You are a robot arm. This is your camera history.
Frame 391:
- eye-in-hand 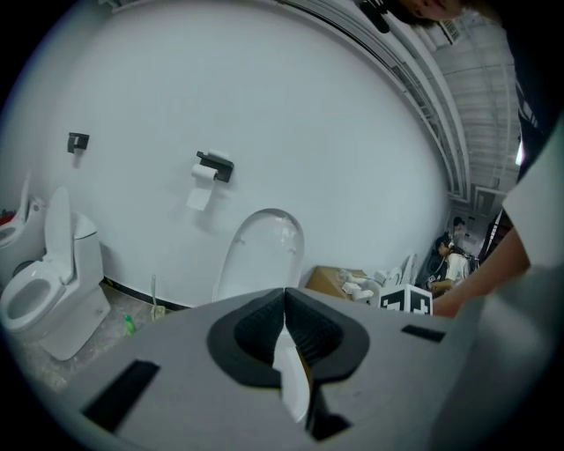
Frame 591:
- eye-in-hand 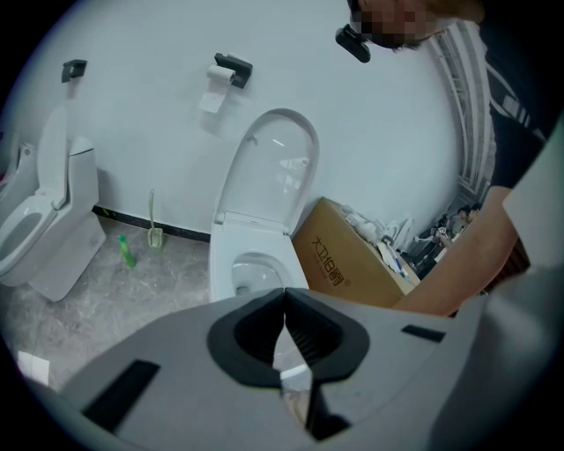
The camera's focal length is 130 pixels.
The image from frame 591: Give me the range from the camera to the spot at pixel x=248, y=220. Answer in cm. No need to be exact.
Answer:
58 cm or so.
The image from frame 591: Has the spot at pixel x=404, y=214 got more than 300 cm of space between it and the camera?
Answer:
No
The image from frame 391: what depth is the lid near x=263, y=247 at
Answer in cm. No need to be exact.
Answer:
The depth is 58 cm.
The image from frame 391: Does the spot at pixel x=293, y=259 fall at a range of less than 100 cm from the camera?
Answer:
Yes
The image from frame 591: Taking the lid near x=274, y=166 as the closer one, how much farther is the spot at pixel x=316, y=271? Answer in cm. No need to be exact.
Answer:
The spot at pixel x=316, y=271 is farther by 25 cm.
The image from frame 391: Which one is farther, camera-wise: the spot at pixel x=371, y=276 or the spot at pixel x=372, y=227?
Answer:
Farther: the spot at pixel x=371, y=276
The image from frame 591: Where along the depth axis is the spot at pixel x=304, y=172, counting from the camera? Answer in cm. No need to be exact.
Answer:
Around 60 cm.
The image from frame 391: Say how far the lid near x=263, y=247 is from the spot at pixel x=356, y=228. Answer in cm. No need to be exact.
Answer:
Roughly 75 cm in a straight line.
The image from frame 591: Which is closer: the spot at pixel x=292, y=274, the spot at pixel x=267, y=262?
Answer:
Looks like the spot at pixel x=292, y=274.
